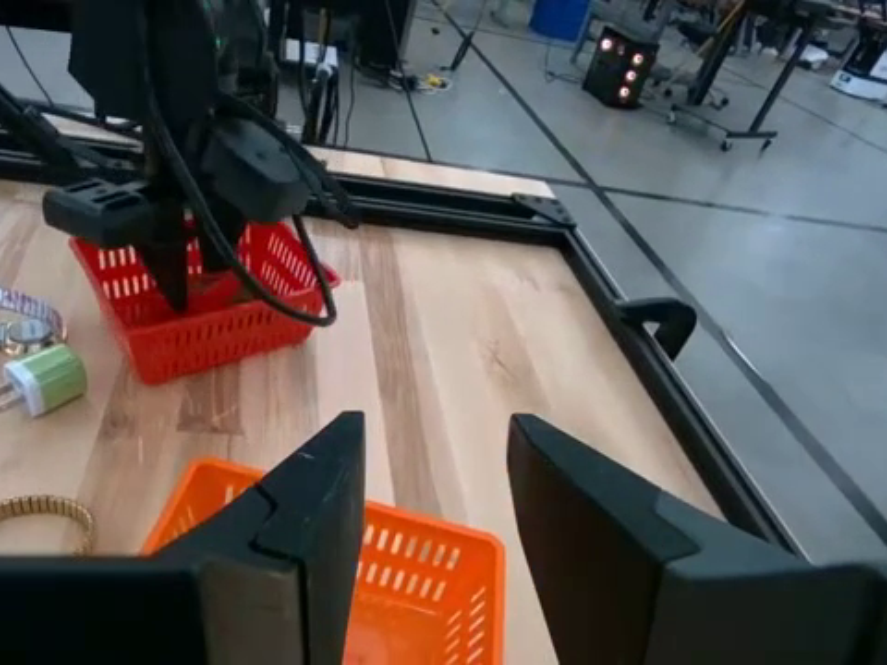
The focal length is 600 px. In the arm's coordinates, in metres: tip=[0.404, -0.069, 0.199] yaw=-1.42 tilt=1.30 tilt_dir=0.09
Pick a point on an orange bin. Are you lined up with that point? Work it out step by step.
Orange bin: at (427, 599)
Spot straight below the gripper: below the image
Gap right in the image ~ 0.054 m
Gap up in the image ~ 0.088 m
Image right, in the arm's axes = (cos(yaw), sin(yaw)) = (cos(-1.42), sin(-1.42)) = (0.150, -0.989)
Image up, in the arm's axes = (-sin(yaw), cos(yaw)) = (0.989, 0.150)
Move = gap right * image right + gap up * image up = 0.054 * (0.150, -0.989) + 0.088 * (0.989, 0.150) = (0.095, -0.040) m
Goal = tip + move = (0.404, -0.069) + (0.095, -0.040) = (0.499, -0.109) m
Length of the move = sqrt(0.095**2 + (-0.040)**2) = 0.103 m
Lined up (within 0.02 m)? 0.103 >= 0.02, so no
